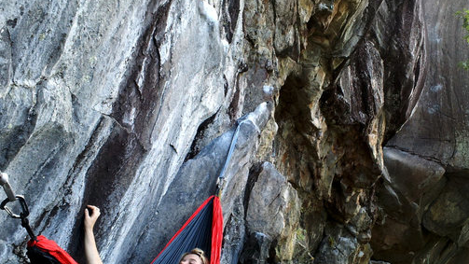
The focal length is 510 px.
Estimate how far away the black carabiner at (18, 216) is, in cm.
234.8
